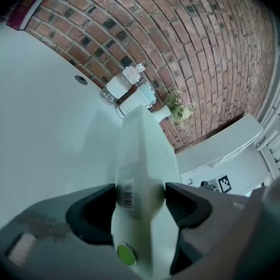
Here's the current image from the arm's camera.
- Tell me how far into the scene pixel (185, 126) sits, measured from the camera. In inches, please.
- approximately 25.9 inches
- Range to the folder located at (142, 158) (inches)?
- approximately 3.5 inches
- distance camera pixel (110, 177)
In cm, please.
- approximately 18.3 centimetres
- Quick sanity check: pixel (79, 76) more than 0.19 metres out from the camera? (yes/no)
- yes
